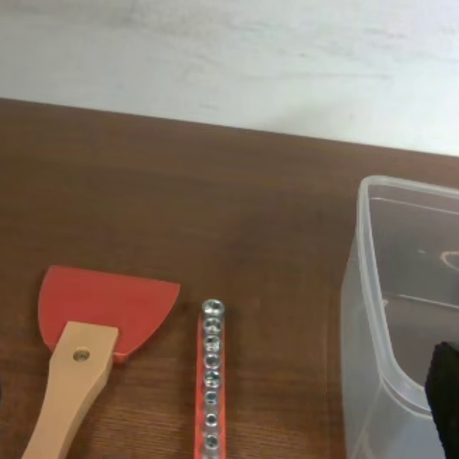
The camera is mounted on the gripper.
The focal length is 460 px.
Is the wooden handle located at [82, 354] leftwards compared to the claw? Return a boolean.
True
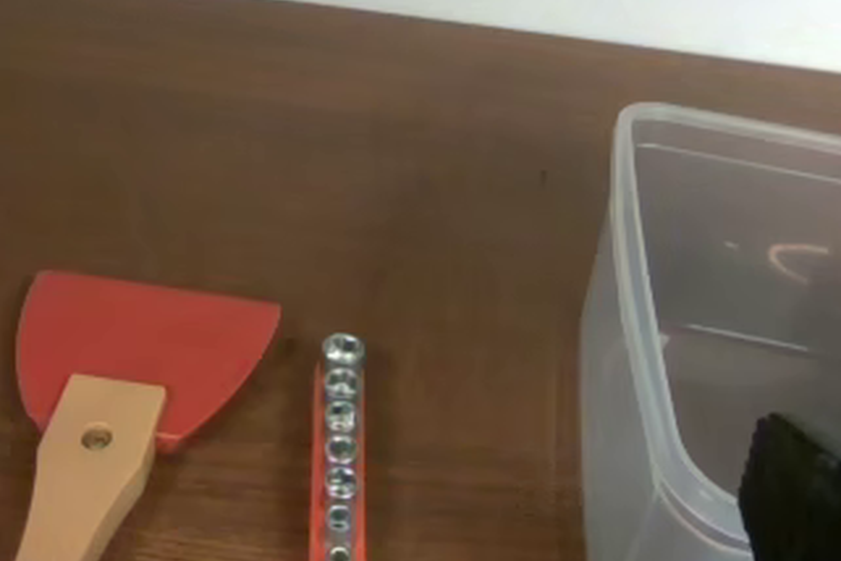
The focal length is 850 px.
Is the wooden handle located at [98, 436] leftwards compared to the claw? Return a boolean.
True
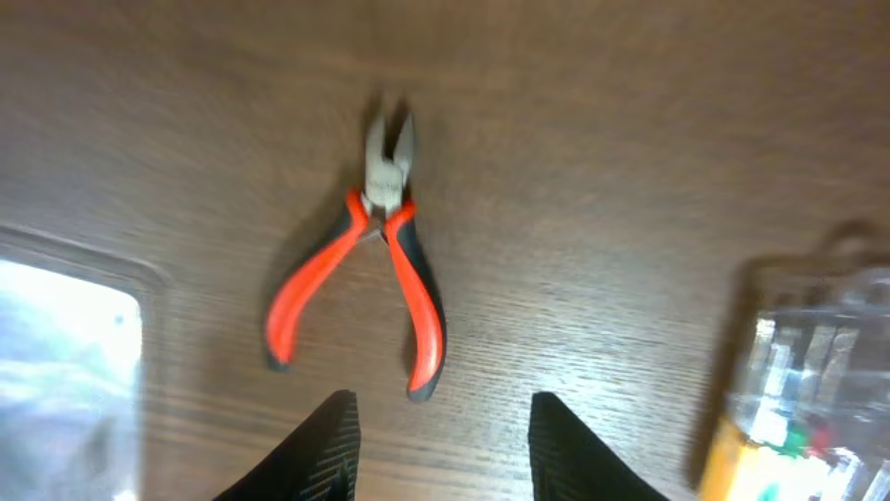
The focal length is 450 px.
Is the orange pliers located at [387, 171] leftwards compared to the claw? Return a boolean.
True
